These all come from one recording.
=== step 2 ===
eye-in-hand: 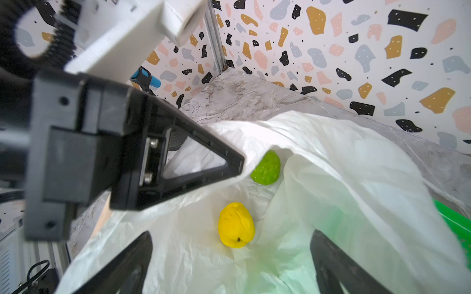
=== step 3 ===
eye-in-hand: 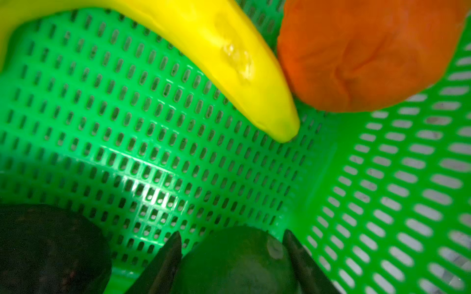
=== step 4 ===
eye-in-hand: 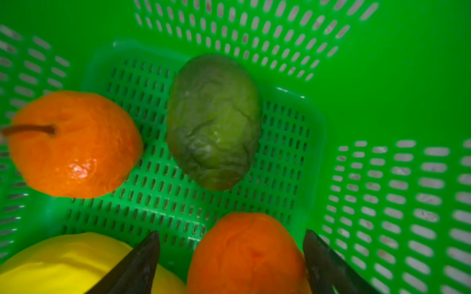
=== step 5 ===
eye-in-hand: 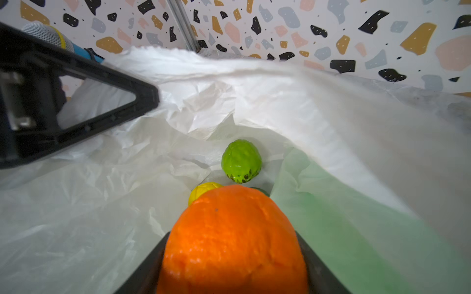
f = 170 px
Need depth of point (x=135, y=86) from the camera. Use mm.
Approximately 115mm.

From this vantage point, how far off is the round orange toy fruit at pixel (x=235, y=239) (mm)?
Approximately 66mm.

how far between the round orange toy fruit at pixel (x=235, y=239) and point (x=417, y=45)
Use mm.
Approximately 479mm.

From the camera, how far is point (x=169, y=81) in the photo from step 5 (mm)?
Approximately 118mm.

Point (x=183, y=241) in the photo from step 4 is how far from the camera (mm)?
Approximately 125mm.

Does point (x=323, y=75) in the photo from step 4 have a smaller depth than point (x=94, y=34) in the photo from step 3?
No.

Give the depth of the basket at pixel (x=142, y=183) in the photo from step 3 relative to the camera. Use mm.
Approximately 99mm.

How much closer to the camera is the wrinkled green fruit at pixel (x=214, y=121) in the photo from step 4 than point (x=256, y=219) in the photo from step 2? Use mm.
271mm.

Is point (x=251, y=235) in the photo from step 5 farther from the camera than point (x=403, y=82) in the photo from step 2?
No.

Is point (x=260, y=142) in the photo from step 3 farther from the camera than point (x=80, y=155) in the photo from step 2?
Yes.

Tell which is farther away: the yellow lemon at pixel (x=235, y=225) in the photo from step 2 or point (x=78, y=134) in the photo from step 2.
The yellow lemon at pixel (x=235, y=225) in the photo from step 2.

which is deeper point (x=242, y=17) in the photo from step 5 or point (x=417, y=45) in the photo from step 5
Point (x=242, y=17) in the photo from step 5.

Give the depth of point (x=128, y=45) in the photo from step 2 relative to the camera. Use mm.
Approximately 91mm.

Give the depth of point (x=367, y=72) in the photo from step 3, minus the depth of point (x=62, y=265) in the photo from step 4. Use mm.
-32mm.

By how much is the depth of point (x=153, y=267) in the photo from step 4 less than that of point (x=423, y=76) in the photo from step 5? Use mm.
253mm.

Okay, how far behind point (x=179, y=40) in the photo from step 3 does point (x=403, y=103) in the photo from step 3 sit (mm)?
Approximately 24mm.

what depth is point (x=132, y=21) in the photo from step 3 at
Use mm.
Approximately 84mm.

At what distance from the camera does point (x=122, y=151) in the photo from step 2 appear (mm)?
Approximately 90mm.

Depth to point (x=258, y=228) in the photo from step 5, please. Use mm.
Approximately 69mm.

